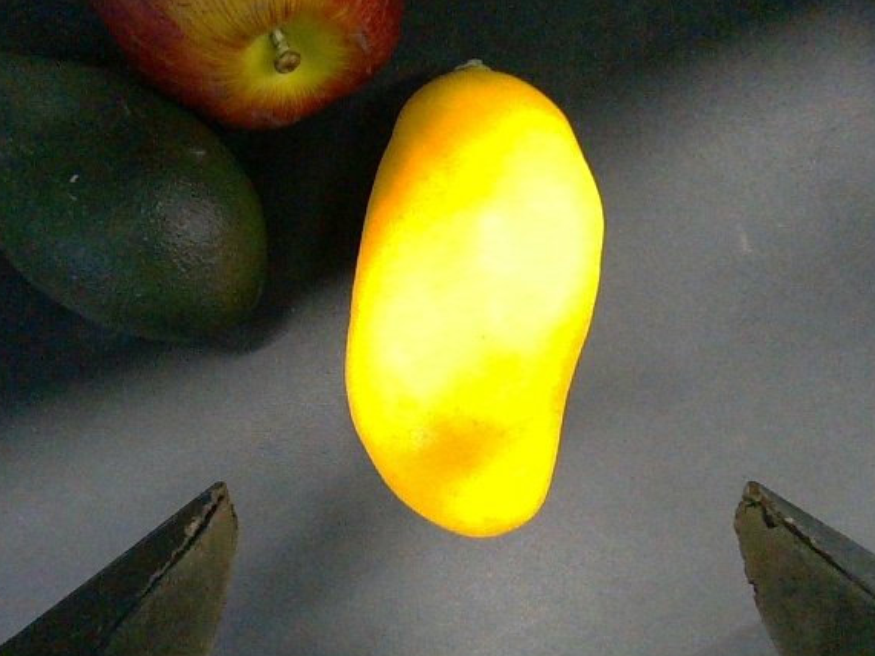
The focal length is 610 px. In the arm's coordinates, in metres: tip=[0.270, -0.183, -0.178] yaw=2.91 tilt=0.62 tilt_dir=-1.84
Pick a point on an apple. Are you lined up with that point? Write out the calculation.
Apple: at (247, 40)
Spot straight below the gripper: (451, 473)
Error right in the picture ≈ -0.049 m
Error up in the picture ≈ 0.099 m
Picture right, in the arm's axes = (cos(yaw), sin(yaw)) = (cos(2.91), sin(2.91)) = (-0.973, 0.230)
Picture up, in the arm's axes = (-sin(yaw), cos(yaw)) = (-0.230, -0.973)
Move = error right * picture right + error up * picture up = -0.049 * (-0.973, 0.230) + 0.099 * (-0.230, -0.973) = (0.025, -0.108) m
New position = tip + move = (0.270, -0.183) + (0.025, -0.108) = (0.295, -0.291) m
Length of the move = sqrt(0.025^2 + (-0.108)^2) = 0.111 m
Lined up (within 0.02 m)? 0.111 >= 0.02, so no
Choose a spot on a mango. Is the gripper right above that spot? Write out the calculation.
Mango: at (474, 291)
Spot straight below the gripper: (451, 473)
Error right in the picture ≈ 0.004 m
Error up in the picture ≈ 0.041 m
Picture right, in the arm's axes = (cos(yaw), sin(yaw)) = (cos(2.91), sin(2.91)) = (-0.973, 0.230)
Picture up, in the arm's axes = (-sin(yaw), cos(yaw)) = (-0.230, -0.973)
Move = error right * picture right + error up * picture up = 0.004 * (-0.973, 0.230) + 0.041 * (-0.230, -0.973) = (-0.013, -0.039) m
New position = tip + move = (0.270, -0.183) + (-0.013, -0.039) = (0.257, -0.222) m
Length of the move = sqrt((-0.013)^2 + (-0.039)^2) = 0.041 m
Lined up (within 0.02 m)? 0.041 >= 0.02, so no
